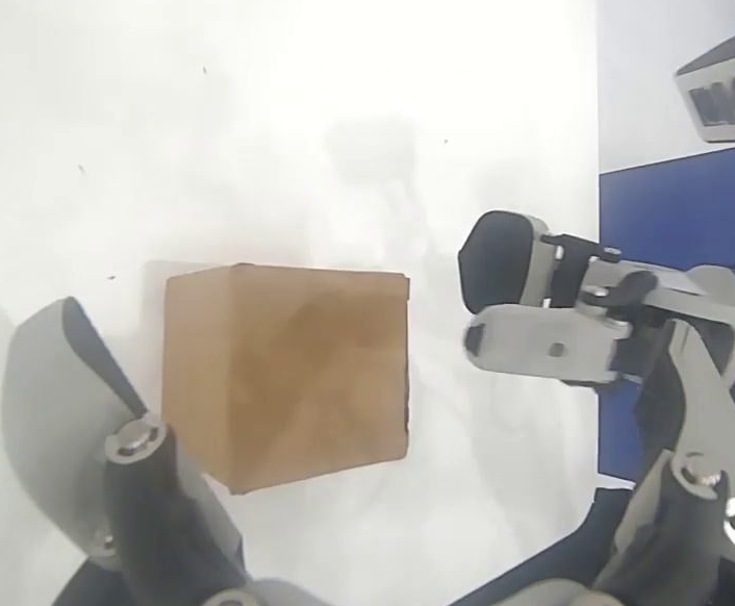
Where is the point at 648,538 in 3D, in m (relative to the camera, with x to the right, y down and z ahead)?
(0.041, 0.035, 0.068)

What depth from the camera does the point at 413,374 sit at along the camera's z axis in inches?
13.22

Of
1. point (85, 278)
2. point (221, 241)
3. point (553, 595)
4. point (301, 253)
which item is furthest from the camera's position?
point (301, 253)

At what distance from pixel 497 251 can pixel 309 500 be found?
0.174 metres

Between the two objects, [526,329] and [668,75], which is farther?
[668,75]

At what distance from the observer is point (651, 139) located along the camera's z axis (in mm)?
2125

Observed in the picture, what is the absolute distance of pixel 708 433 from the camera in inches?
3.34

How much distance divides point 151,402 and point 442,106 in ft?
0.879

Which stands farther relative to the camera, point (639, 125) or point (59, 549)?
point (639, 125)

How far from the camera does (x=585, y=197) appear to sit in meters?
0.480

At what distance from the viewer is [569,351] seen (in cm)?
15.6

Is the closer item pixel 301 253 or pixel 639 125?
pixel 301 253

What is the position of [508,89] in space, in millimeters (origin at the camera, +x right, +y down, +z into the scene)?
(116, -177, 402)

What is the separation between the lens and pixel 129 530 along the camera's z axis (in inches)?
2.67

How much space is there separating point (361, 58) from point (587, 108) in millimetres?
290

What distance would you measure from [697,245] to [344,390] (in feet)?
1.716

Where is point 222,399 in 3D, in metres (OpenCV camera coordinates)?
(-0.049, 0.033, 0.173)

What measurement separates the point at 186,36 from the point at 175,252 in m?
0.105

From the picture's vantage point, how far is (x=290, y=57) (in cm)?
28.0

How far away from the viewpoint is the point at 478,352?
0.499 ft

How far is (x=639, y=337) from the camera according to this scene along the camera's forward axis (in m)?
0.164

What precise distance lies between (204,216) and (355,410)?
0.125 metres

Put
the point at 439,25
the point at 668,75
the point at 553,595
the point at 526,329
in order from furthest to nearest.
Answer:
the point at 668,75 > the point at 439,25 > the point at 526,329 > the point at 553,595
